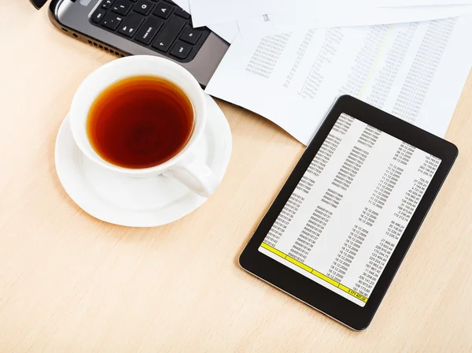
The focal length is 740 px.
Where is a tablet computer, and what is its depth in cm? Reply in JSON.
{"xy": [349, 212], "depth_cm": 66.1}
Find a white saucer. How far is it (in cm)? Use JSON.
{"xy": [138, 191], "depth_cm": 66.1}
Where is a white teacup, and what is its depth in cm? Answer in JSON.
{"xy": [159, 69], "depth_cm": 64.2}
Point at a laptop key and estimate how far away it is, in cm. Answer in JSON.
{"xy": [169, 33], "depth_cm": 71.7}
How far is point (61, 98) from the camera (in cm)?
70.8
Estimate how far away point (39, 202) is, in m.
0.670
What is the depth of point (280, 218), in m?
0.662
